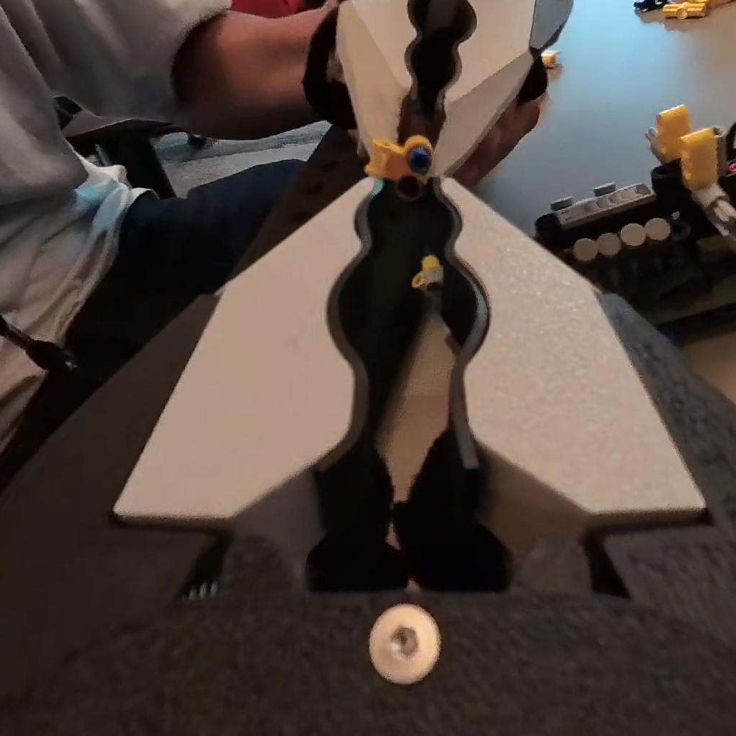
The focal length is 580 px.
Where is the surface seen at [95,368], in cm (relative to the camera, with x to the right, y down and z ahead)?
(-19.0, -0.7, 44.1)

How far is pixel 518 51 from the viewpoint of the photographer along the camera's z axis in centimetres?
16.1

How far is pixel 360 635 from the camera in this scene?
57 millimetres

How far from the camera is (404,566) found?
0.190m

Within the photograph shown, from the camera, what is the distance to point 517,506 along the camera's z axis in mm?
72

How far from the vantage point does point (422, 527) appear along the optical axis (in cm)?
19.5

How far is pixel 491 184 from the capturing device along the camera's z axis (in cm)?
28.5

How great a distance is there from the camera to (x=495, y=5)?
0.171m

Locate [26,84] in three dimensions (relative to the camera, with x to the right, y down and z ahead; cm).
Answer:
(-22.0, -18.7, 36.7)

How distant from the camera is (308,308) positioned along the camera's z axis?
0.094 meters

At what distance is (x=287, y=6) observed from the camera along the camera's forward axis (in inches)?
102.21
